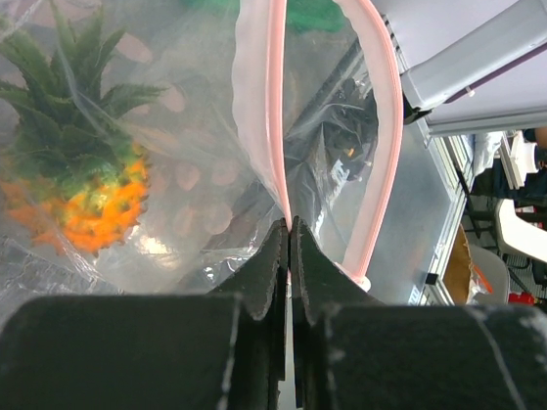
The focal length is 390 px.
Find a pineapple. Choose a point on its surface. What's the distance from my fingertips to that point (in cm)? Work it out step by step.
Where the fingertips would meet: at (290, 227), depth ≈ 14.9 cm
Pineapple: at (80, 169), depth ≈ 34.3 cm
Forward = object depth − fingertip depth = 34.3 − 14.9 = 19.4 cm
Right of the fingertips ≈ -19.1 cm
Down from the fingertips ≈ -2.7 cm
Total distance = √(forward² + right² + down²) = √(19.4² + (-19.1)² + (-2.7)²) = 27.4 cm
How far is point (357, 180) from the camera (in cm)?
67.1
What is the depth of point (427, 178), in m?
0.895
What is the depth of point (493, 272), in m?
1.411
